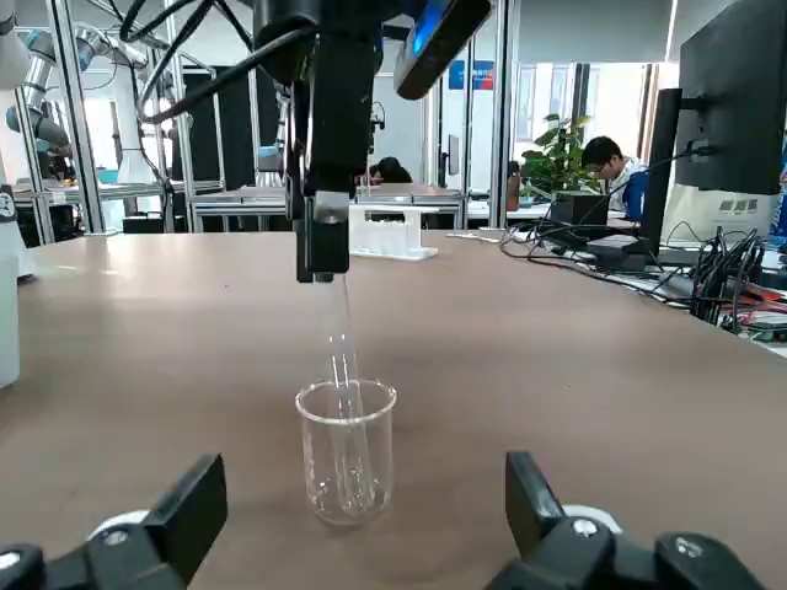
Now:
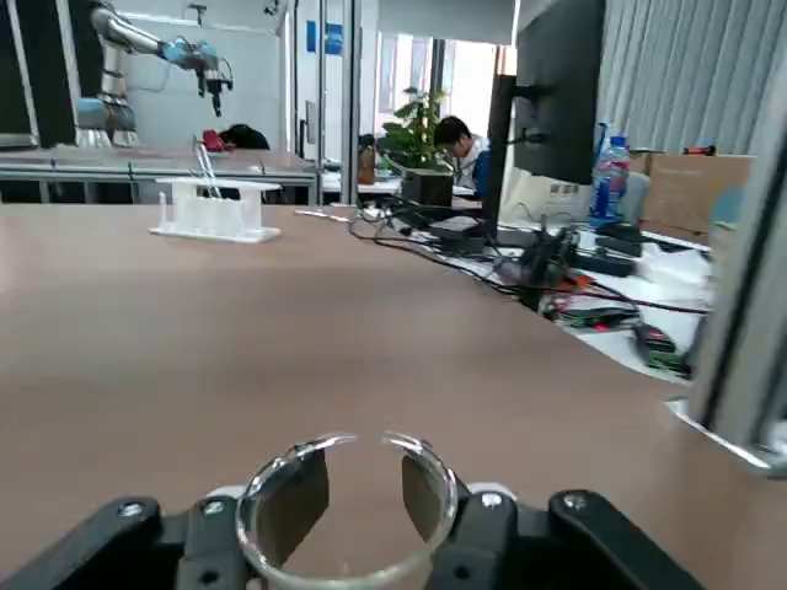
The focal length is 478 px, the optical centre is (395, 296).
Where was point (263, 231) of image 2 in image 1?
[423, 250]
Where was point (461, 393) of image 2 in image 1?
[640, 389]
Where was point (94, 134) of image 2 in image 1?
[269, 175]
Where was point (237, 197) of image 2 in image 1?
[403, 219]
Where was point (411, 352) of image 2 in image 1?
[582, 352]
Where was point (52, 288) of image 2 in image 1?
[263, 292]
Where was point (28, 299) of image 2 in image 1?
[249, 300]
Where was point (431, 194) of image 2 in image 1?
[584, 215]
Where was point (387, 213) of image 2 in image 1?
[538, 234]
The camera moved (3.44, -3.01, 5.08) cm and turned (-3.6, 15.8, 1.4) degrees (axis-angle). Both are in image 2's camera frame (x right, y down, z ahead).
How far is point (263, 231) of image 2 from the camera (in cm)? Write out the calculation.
Match in image 1: (423, 250)
Lens distortion: small
Corrected for the turn = (423, 250) rotated by (3.6, -15.8, -1.4) degrees = (288, 219)
Shift in x = 288 - 263 = 25 px
Pixels from centre = 288 - 395 = -107 px
Depth = (focal length * move right - pixels from centre * move ahead) / shift = (478 * 3.44 - (-107) * 5.08) / 25 = (1644.32 - (-543.56)) / 25 = 2187.88 / 25 = 87.5 cm
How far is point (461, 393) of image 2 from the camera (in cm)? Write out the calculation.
Match in image 1: (640, 389)
Lens distortion: small
Corrected for the turn = (640, 389) rotated by (3.6, -15.8, -1.4) degrees = (491, 347)
Shift in y = 347 - 393 = -46 px
Pixels from centre = 347 - 296 = 51 px
Depth = (focal length * move down - pixels from centre * move ahead) / shift = (478 * (-3.01) - 51 * 5.08) / (-46) = (-1438.78 - 259.08) / (-46) = -1697.86 / (-46) = 36.9 cm
